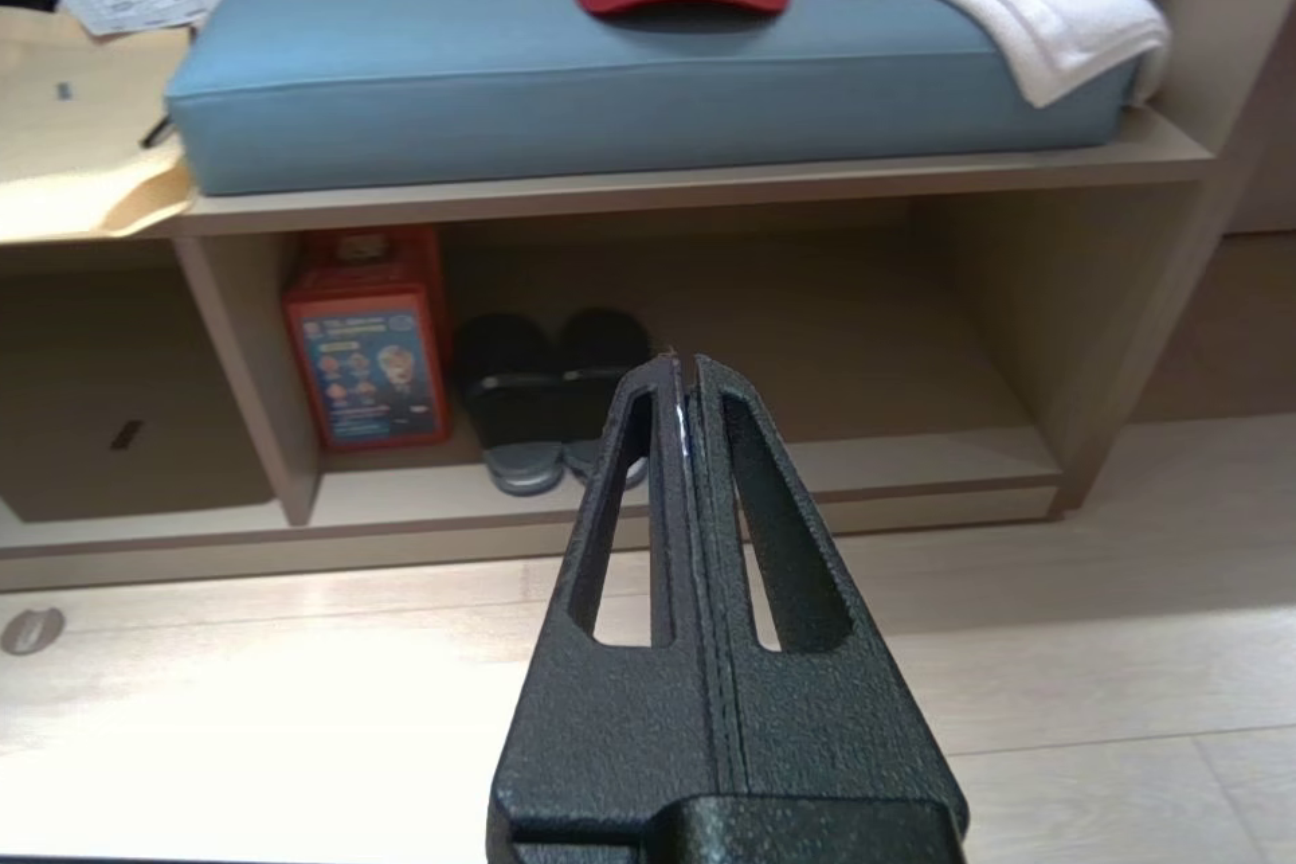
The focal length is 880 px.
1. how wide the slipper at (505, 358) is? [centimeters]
Around 9.7 centimeters across.
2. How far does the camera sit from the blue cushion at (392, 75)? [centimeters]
Looks like 61.0 centimeters.
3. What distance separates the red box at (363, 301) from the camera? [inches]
I'd estimate 32.7 inches.
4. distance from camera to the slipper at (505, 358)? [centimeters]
Roughly 99.7 centimeters.
